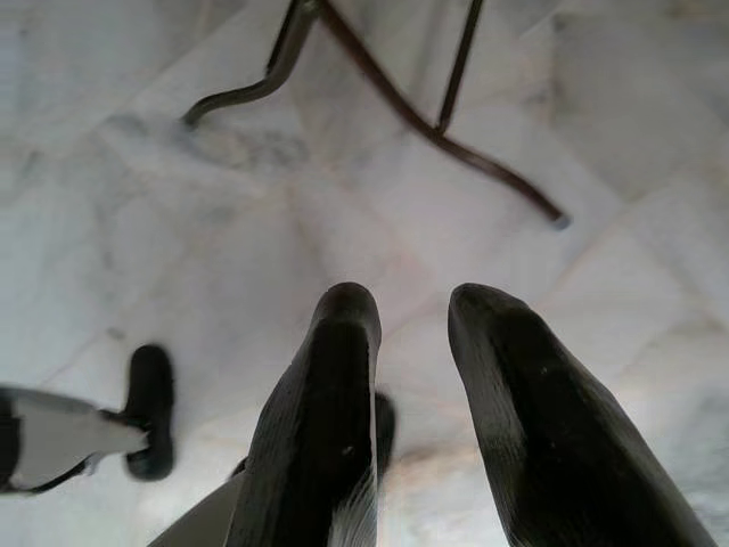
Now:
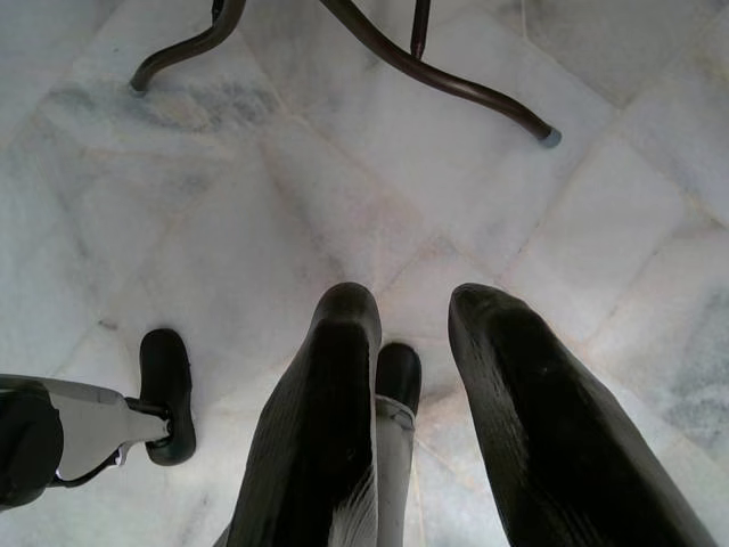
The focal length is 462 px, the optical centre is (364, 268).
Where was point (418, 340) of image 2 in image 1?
[406, 394]
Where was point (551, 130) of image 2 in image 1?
[562, 214]
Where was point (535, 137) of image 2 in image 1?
[546, 218]
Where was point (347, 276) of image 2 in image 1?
hidden
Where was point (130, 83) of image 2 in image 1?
[183, 118]
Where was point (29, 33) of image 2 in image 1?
[105, 65]
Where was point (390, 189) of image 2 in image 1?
[402, 246]
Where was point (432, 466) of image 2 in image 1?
[403, 531]
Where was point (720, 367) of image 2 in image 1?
[712, 473]
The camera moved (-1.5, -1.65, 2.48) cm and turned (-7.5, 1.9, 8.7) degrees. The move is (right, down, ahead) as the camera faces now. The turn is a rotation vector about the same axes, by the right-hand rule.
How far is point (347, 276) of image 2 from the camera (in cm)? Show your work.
In image 1: hidden, so can't triangulate
Depth by eye: about 66.9 cm
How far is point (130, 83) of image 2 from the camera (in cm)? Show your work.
In image 1: (183, 118)
Lens distortion: small
Corrected for the turn = (183, 118) rotated by (7.5, -1.9, -8.7) degrees = (129, 78)
Parallax in y = 78 - 83 = -5 px, too small to triangulate
Depth by eye: about 73.9 cm
